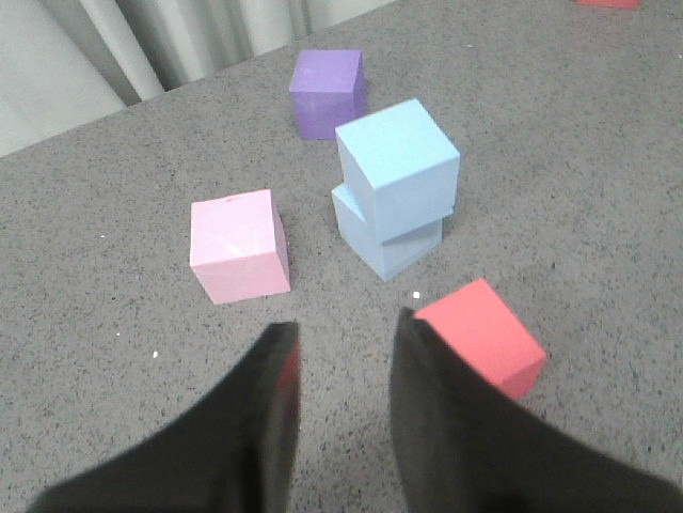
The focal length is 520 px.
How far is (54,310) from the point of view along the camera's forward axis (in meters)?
0.432

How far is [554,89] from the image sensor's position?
0.517m

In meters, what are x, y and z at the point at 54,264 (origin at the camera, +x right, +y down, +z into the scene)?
(-0.250, 0.028, 0.459)

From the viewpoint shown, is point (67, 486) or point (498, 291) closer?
point (67, 486)

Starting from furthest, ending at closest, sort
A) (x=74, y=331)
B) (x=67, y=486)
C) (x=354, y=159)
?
(x=74, y=331) > (x=354, y=159) > (x=67, y=486)

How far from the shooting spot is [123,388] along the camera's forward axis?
385 mm

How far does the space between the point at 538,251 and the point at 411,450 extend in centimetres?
34.2

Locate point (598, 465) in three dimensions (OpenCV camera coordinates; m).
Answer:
(0.032, 0.029, 0.067)

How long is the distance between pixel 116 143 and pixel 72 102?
6.6cm

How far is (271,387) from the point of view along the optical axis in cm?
8.8

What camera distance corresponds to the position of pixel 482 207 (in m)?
0.443

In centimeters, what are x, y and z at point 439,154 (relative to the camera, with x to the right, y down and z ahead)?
(5.9, -4.8, 32.0)

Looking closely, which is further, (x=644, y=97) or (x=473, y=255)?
(x=644, y=97)

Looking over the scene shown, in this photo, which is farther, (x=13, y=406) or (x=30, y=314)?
(x=30, y=314)

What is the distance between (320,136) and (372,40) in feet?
0.534

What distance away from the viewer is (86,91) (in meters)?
0.548

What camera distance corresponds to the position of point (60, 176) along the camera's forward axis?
523 mm

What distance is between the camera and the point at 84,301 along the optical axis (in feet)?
1.421

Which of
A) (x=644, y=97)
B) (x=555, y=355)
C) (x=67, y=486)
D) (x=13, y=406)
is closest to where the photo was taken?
(x=67, y=486)

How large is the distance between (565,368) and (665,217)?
159 millimetres

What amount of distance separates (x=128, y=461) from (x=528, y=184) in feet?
1.425

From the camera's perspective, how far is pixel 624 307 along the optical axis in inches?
14.86

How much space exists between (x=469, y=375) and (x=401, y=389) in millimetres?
24
